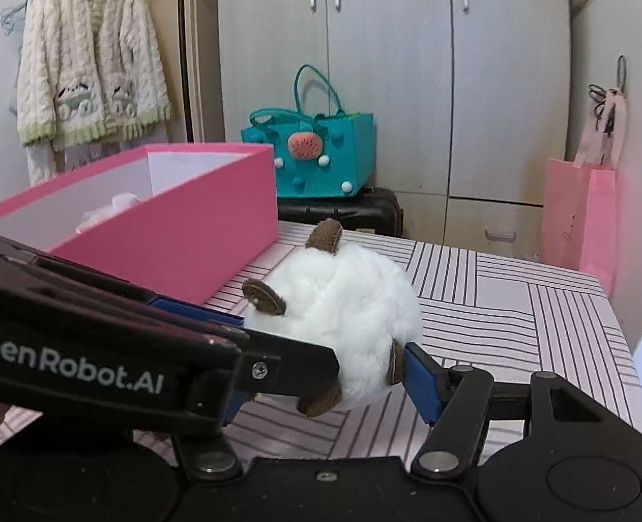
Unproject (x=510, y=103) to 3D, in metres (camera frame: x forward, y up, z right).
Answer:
(0.897, 0.442, 0.525)

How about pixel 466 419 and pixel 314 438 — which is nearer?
pixel 466 419

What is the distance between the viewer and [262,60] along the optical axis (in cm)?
102.6

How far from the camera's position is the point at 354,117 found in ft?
2.88

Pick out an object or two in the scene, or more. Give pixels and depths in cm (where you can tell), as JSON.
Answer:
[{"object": "black case", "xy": [345, 214]}, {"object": "teal felt bag", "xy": [324, 153], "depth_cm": 91.6}, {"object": "knit cardigan", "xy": [90, 72], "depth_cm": 92.5}, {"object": "pink box", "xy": [187, 235], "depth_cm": 29.0}]

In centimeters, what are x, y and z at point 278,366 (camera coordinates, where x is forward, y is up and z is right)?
(11.1, -3.2, -1.3)

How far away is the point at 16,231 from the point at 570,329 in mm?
545

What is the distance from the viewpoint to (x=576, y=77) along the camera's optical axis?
804 mm

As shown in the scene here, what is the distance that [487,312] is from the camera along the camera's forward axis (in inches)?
12.12

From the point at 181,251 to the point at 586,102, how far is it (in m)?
1.02

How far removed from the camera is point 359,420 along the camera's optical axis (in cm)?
21.3

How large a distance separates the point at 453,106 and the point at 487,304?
81.6 centimetres

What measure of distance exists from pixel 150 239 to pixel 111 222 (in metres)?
0.04

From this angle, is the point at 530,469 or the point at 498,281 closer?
the point at 530,469

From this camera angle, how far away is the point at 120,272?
22.8cm

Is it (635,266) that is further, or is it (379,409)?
(635,266)

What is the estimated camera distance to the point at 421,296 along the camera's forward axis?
0.34 meters

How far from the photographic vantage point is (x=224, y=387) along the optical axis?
0.07 metres
